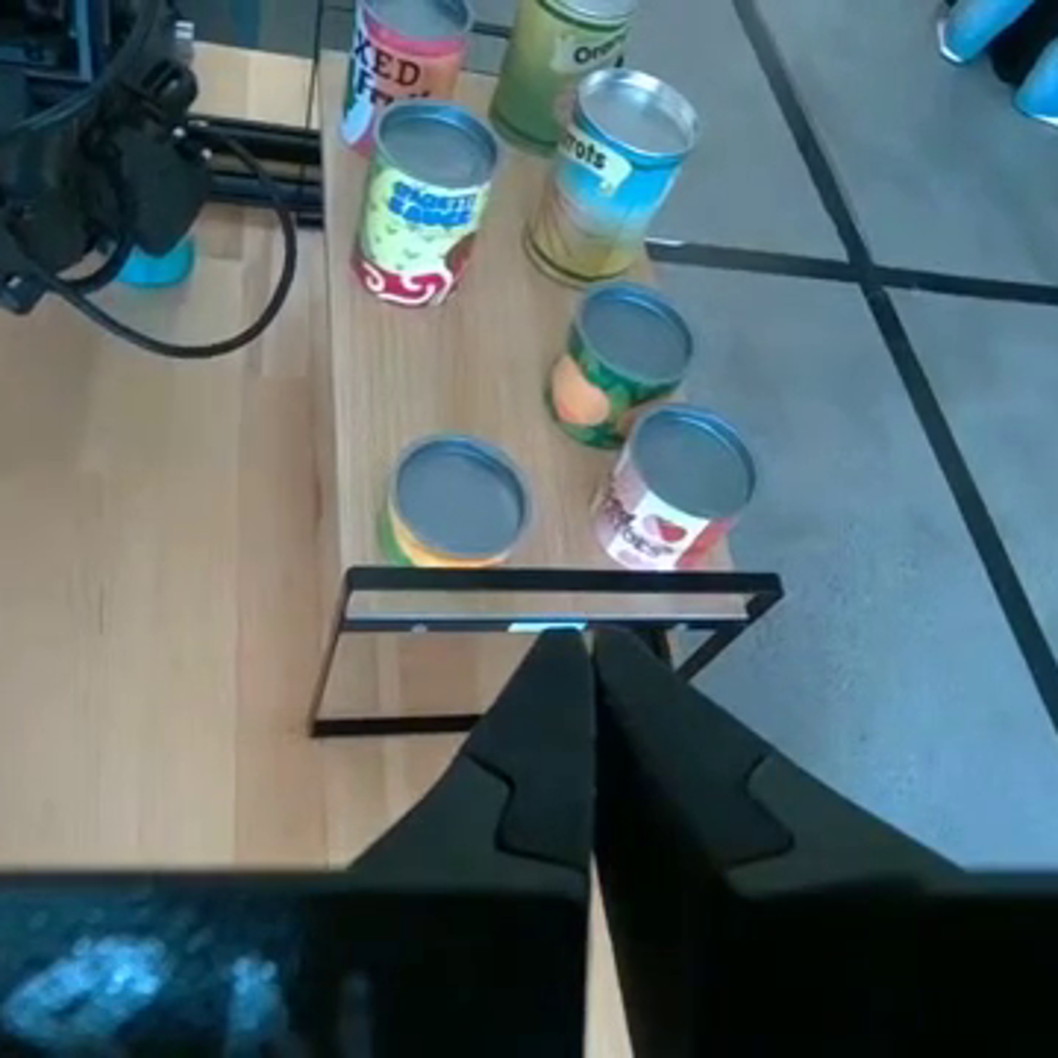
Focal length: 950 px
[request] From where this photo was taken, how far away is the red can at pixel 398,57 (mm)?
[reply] 521 mm.
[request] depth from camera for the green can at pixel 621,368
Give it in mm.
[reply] 452 mm.
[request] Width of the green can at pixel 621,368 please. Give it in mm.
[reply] 54 mm.
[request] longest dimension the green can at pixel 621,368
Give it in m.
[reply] 0.085 m.
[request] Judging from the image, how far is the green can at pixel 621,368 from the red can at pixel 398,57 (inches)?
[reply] 9.0 in.
